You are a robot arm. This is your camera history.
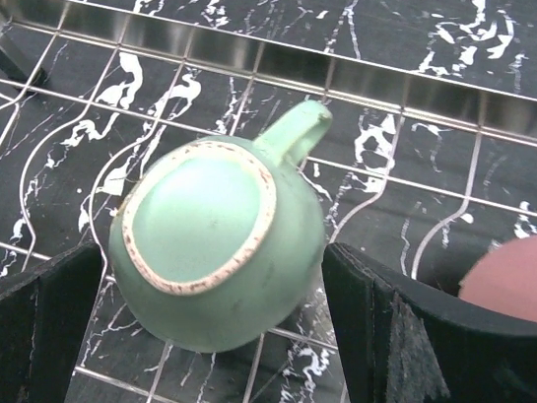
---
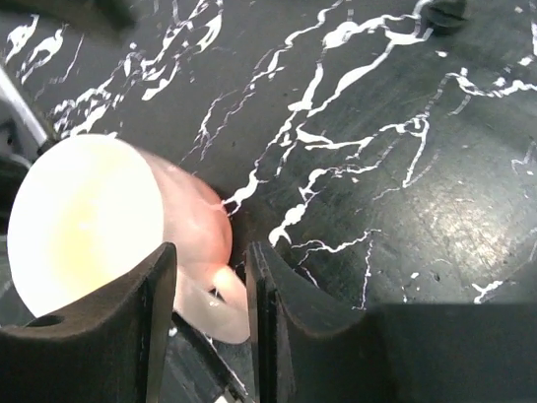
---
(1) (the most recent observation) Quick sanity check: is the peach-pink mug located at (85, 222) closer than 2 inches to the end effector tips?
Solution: no
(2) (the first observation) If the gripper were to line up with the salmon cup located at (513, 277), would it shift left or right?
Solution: right
